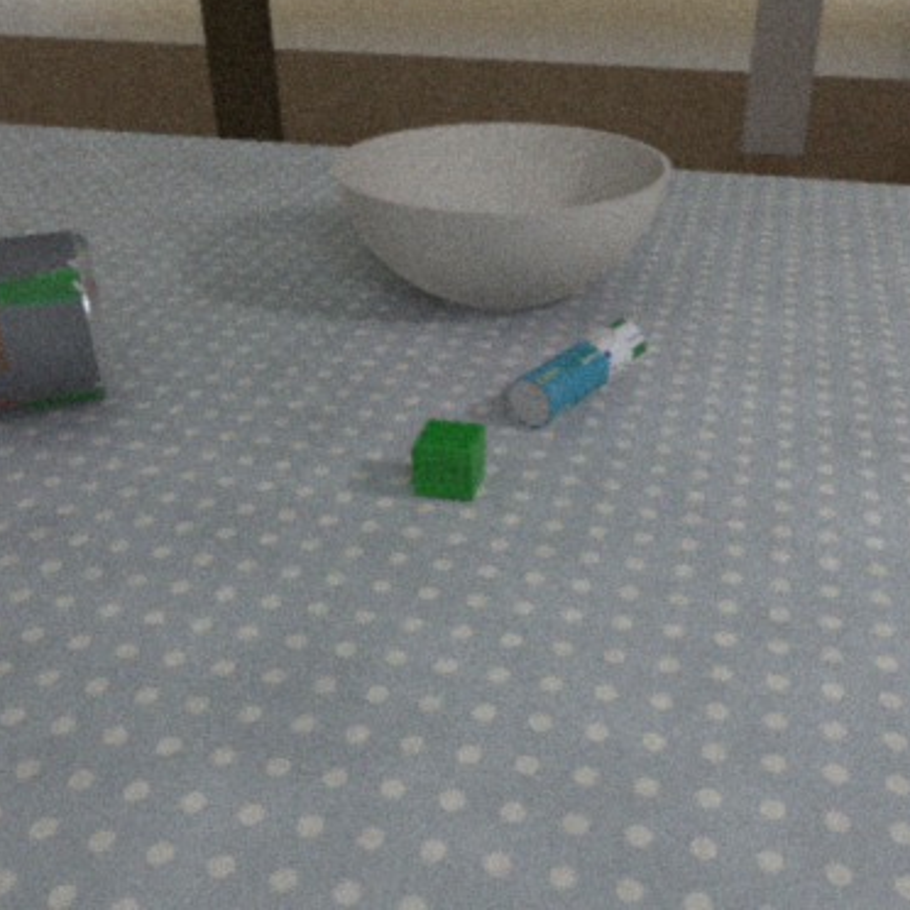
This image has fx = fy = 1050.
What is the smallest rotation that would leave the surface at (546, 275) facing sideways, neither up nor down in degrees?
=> 35 degrees
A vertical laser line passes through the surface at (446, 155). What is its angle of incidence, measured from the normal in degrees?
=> 71 degrees
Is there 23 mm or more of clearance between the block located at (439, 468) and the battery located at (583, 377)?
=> yes
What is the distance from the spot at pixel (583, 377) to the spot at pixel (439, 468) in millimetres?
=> 84 mm
